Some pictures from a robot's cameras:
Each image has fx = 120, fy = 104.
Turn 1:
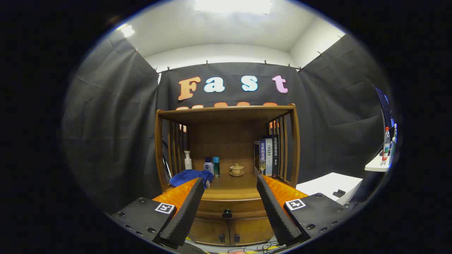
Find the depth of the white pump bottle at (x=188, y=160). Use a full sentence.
Measured from the camera, the white pump bottle at (x=188, y=160) is 26 inches away.
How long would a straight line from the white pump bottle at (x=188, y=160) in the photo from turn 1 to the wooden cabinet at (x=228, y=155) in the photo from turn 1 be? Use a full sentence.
Going straight from the white pump bottle at (x=188, y=160) in the photo from turn 1 to the wooden cabinet at (x=228, y=155) in the photo from turn 1 covers 11 inches.
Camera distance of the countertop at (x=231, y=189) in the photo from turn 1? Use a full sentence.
The depth at the countertop at (x=231, y=189) in the photo from turn 1 is 19 inches.
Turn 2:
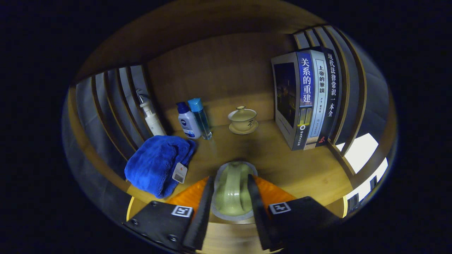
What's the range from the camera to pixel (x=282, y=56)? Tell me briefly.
The distance from the camera to pixel (x=282, y=56) is 7 inches.
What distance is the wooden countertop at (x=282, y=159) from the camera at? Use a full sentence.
Looking through the camera, the wooden countertop at (x=282, y=159) is about 10 inches away.
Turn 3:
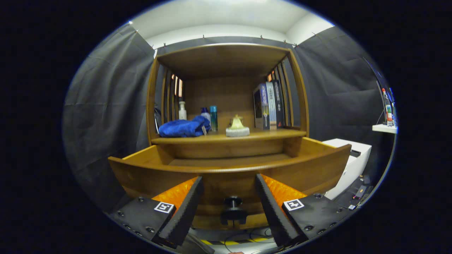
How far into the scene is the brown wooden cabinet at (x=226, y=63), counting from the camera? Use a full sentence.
The camera is separated from the brown wooden cabinet at (x=226, y=63) by 20 inches.
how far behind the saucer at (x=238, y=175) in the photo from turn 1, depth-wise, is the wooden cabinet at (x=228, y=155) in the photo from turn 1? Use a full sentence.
Along the depth axis, the wooden cabinet at (x=228, y=155) in the photo from turn 1 lies beyond the saucer at (x=238, y=175) in the photo from turn 1 by 4 inches.
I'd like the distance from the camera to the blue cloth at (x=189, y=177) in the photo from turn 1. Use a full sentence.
The blue cloth at (x=189, y=177) in the photo from turn 1 lies at roughly 20 inches from the camera.
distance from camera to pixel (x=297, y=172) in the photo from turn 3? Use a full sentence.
Pixel (x=297, y=172) in the photo from turn 3 has a depth from the camera of 6 inches.
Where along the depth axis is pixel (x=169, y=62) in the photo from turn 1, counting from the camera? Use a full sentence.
The photo places pixel (x=169, y=62) in the photo from turn 1 at a depth of 60 inches.
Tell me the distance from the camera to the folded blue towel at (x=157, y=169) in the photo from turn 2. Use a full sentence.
The z-distance from the camera to the folded blue towel at (x=157, y=169) in the photo from turn 2 is 7 inches.
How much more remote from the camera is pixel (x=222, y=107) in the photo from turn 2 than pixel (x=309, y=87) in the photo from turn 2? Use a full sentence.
Compared with pixel (x=309, y=87) in the photo from turn 2, pixel (x=222, y=107) in the photo from turn 2 is farther from the lens by 10 inches.
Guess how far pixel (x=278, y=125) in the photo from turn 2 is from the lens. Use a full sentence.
Pixel (x=278, y=125) in the photo from turn 2 has a depth from the camera of 14 inches.
